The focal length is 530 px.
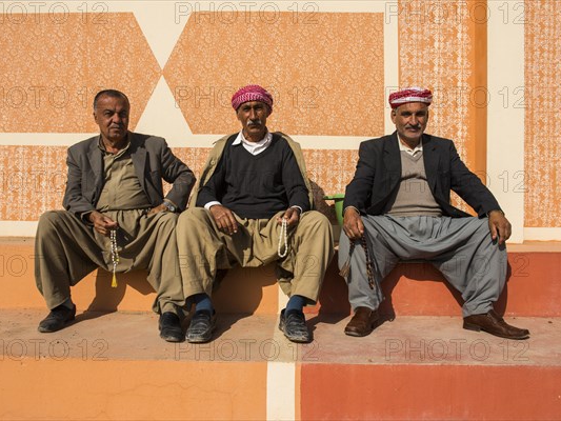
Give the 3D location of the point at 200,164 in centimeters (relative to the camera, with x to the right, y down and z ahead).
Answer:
(-68, -39, 451)

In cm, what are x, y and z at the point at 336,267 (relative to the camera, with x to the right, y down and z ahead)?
(35, 36, 336)

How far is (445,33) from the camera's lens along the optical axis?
443 cm

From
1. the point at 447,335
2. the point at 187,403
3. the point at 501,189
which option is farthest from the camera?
the point at 501,189

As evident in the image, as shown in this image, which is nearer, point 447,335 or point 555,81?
point 447,335

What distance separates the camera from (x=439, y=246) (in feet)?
10.3

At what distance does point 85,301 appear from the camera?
3.44 metres

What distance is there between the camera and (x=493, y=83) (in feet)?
14.3

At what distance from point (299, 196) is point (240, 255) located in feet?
1.69

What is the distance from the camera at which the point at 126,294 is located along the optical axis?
3.43 metres

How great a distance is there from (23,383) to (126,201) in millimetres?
1230

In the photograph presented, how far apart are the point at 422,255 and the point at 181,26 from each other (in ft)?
9.27

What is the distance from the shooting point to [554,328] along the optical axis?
310cm

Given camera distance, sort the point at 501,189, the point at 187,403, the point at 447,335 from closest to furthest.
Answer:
the point at 187,403 → the point at 447,335 → the point at 501,189

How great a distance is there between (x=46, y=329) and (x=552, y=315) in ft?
9.99

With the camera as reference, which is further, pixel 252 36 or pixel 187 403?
pixel 252 36

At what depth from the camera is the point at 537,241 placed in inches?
174

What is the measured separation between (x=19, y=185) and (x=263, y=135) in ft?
7.79

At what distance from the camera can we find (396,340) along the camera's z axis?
284 cm

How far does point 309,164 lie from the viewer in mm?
4513

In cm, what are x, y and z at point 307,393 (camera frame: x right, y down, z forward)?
(13, 85, 247)

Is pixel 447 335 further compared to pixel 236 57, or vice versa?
pixel 236 57

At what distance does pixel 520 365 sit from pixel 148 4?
12.9 feet
